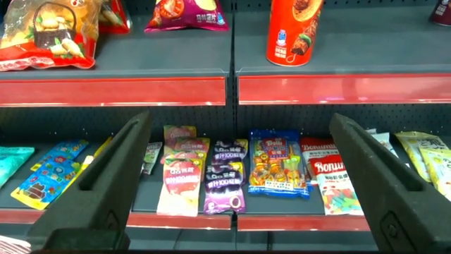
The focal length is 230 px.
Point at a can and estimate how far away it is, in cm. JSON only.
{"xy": [294, 13], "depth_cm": 28.4}
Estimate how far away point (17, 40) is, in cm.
34.9
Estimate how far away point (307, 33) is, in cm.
30.1
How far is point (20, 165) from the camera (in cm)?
75.0
